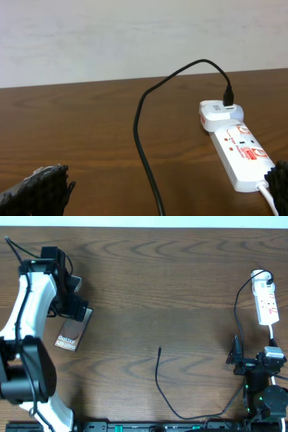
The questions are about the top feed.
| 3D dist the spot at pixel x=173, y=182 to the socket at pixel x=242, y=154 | 4.2 in |
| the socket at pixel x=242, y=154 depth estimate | 11.2 in |
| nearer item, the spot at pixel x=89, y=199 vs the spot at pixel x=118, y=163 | The spot at pixel x=89, y=199 |
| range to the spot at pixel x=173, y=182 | 11.3 in |
